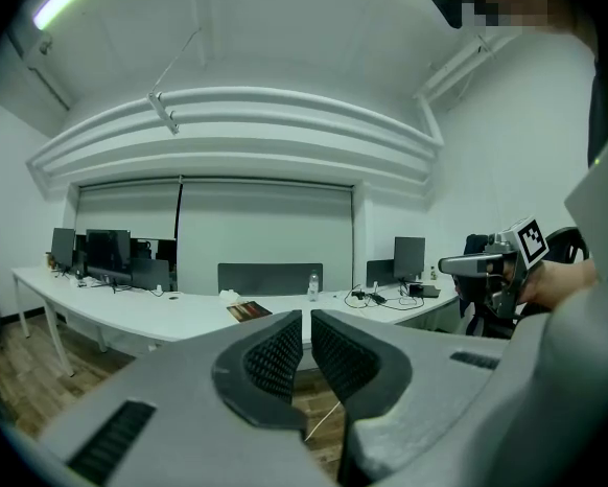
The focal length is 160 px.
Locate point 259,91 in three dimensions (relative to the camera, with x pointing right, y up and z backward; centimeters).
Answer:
(-26.7, 90.4, -68.6)

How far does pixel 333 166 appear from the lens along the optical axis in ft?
4.542

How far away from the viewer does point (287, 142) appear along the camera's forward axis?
47.21 inches

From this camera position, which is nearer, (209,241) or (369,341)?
(369,341)

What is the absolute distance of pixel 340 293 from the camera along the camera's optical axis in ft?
4.110

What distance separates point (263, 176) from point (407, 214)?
5.307 feet

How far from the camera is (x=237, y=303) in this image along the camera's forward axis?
0.983 meters

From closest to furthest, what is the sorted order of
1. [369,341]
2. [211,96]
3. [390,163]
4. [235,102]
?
[369,341] → [211,96] → [235,102] → [390,163]

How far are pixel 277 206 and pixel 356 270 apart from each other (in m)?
1.022

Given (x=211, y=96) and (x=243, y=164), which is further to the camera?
(x=243, y=164)

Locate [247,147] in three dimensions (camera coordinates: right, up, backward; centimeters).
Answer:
(-51.0, 84.8, -121.8)

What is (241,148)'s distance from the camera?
121.3cm

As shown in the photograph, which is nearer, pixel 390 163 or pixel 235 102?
pixel 235 102

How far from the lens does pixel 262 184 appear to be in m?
1.440

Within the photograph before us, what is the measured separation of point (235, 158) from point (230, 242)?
755 mm

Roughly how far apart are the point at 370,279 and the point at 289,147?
1.403 meters

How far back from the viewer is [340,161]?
1447mm

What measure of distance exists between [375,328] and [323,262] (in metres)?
1.492

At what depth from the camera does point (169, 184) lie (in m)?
1.238

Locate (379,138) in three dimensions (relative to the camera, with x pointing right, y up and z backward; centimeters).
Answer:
(63.2, 86.4, -107.6)

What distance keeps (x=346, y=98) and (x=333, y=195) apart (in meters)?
1.141

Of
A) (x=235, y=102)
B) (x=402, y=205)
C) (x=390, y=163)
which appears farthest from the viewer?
(x=402, y=205)

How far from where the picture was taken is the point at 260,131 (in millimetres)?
1132
